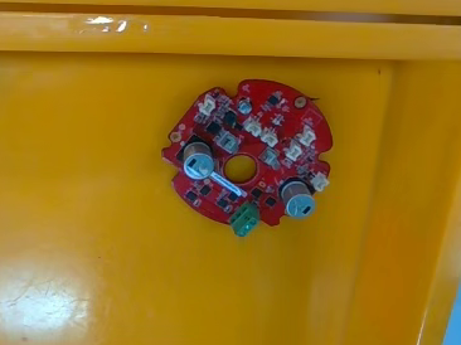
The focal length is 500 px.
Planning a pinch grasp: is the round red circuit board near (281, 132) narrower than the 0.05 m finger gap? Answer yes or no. no
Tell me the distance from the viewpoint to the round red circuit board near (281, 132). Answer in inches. 11
